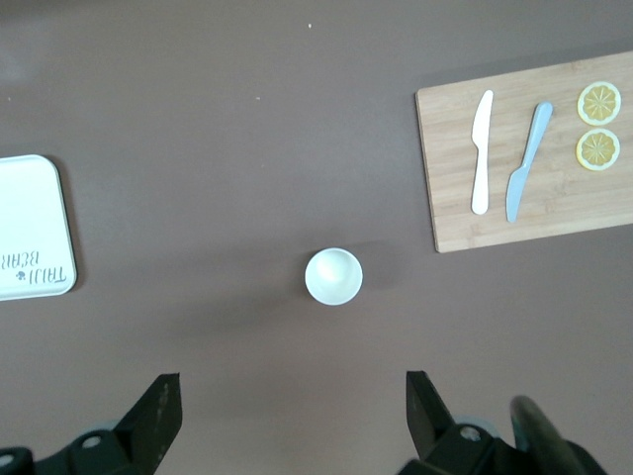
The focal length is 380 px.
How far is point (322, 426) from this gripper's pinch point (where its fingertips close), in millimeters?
512

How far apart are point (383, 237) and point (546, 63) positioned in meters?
0.341

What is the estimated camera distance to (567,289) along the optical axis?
1.889 ft

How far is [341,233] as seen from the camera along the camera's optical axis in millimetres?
583

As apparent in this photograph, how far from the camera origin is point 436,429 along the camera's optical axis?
112mm

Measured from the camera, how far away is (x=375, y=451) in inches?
24.23

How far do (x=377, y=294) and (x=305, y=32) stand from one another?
1.324 ft

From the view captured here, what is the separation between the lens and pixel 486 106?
542 mm

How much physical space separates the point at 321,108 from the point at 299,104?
34 millimetres

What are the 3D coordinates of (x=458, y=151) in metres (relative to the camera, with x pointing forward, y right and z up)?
(0.550, 0.201, 0.126)

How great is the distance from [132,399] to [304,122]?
52.4 centimetres

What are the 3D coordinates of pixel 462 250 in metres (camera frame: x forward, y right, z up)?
(0.577, 0.217, -0.018)

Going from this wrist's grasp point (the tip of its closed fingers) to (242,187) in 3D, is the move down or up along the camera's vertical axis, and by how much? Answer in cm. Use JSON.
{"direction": "up", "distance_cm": 13.8}

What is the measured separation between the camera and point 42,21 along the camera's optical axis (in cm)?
56.8

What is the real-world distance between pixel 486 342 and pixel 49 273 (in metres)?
0.697

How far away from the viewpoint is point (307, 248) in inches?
23.13

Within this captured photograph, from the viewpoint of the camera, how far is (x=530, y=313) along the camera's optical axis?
1.910 ft

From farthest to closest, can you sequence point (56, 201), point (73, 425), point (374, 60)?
point (73, 425) → point (56, 201) → point (374, 60)

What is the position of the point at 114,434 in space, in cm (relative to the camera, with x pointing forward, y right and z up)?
(11.0, -6.0, -5.7)

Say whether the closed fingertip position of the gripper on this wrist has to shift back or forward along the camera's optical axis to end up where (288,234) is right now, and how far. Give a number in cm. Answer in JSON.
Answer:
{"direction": "forward", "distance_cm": 42.3}

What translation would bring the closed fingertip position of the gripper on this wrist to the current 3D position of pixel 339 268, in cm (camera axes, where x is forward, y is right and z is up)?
(40.6, 4.2, 1.6)

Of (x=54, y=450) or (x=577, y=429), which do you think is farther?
(x=54, y=450)

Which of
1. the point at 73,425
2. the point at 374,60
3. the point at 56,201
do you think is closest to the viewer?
the point at 374,60

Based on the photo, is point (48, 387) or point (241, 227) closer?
point (241, 227)

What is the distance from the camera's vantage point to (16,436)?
2.096 ft

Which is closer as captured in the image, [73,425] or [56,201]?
[56,201]

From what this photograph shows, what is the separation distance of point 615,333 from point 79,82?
902 mm
